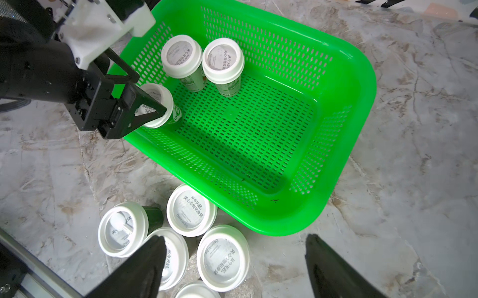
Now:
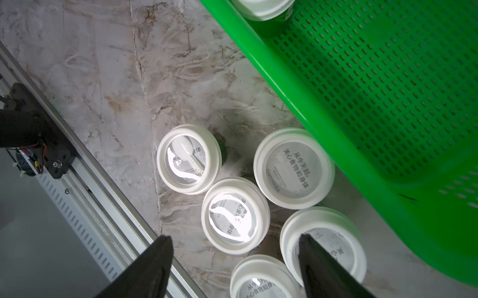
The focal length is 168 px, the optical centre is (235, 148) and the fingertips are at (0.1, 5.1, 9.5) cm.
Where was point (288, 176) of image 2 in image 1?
[191, 213]
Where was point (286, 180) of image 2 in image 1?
[190, 217]
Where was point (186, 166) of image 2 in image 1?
[123, 234]
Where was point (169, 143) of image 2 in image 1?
[107, 221]
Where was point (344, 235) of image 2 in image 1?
[229, 239]
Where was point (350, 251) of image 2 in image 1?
[236, 248]
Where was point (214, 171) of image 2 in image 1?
[142, 229]
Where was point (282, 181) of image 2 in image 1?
[187, 218]
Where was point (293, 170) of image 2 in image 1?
[192, 208]
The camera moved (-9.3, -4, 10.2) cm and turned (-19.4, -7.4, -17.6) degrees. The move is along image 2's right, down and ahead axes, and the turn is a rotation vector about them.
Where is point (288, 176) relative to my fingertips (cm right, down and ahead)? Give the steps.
Match in image 1: (191, 213)
Lens distortion: small
Without the rotation = (191, 213) rotated by (19.4, 7.4, 17.6) degrees = (207, 141)
Parallax in x = 207 - 288 = -81 px
Pixels from centre = 207 - 235 = -28 px
Depth = (focal length × move right - pixels from centre × move ahead) / parallax = (168 × (-9.3) - (-28) × 10.2) / (-81) = (-1562.4 - (-285.6)) / (-81) = -1276.8 / (-81) = 15.8 cm
Right of the camera = (x - centre x) × depth / focal length = (288 - 235) × 15.8 / 168 = 5.0 cm
Down from the camera = (y - centre y) × depth / focal length = (176 - 148) × 15.8 / 168 = 2.6 cm
From the fingertips = (right, down, depth) - fingertips = (5.0, 2.6, 15.8) - (0.1, 5.1, 9.5) = (4.9, -2.5, 6.3) cm
Is that point where the fingertips would close? no
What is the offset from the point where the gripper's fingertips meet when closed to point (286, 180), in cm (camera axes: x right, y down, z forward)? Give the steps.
Match in image 1: (190, 217)
Lens distortion: small
Without the rotation = (190, 217) rotated by (19.4, 7.4, 17.6) degrees = (206, 144)
Parallax in x = 206 - 286 = -80 px
Pixels from centre = 206 - 235 = -29 px
Depth = (focal length × move right - pixels from centre × move ahead) / parallax = (168 × (-9.3) - (-29) × 10.2) / (-80) = (-1562.4 - (-295.8)) / (-80) = -1266.6 / (-80) = 15.8 cm
Right of the camera ≈ 4.9 cm
Down from the camera ≈ 2.9 cm
From the fingertips = (right, down, depth) - fingertips = (4.9, 2.9, 15.8) - (0.1, 5.1, 9.5) = (4.8, -2.2, 6.3) cm
Is that point where the fingertips would close? no
